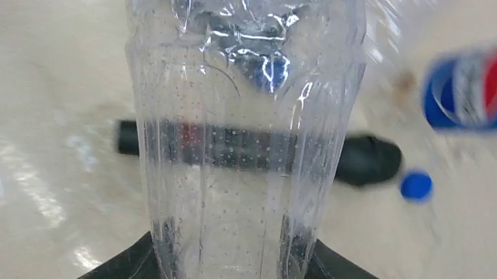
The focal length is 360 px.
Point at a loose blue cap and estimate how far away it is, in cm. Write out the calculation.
Position in the image: (416, 185)
Edge pixels: (416, 170), (416, 201)
Span in pixels = 201 - 170 = 31 px
Actual span ~ 3.1 cm
Depth = focal length * actual span / span in pixels = 360 * 3.1 / 31 = 36.0 cm
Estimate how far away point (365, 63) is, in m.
0.329
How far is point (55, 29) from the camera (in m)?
0.254
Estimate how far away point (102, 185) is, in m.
0.278
